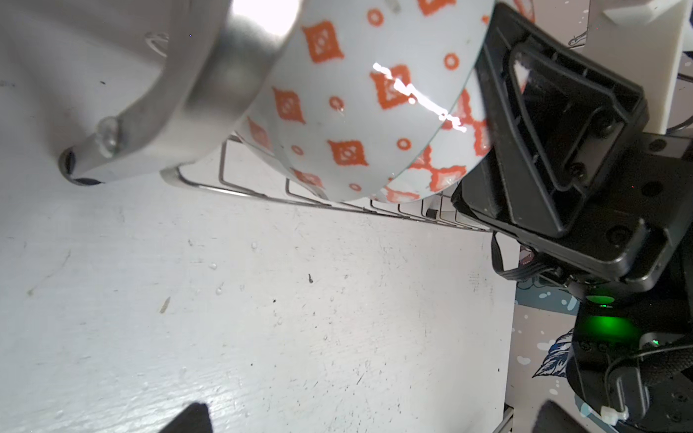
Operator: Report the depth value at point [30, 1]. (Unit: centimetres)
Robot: It's roughly 14.0 cm from the lens.
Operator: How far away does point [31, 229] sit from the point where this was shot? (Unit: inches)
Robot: Roughly 5.6 in.
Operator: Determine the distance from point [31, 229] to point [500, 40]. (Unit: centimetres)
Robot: Roughly 18.8 cm.
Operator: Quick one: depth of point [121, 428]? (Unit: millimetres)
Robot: The camera is 169 mm from point [121, 428].
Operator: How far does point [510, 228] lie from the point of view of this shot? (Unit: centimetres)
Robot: The depth is 14.8 cm.
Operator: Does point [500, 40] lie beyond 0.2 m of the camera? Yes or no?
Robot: No.
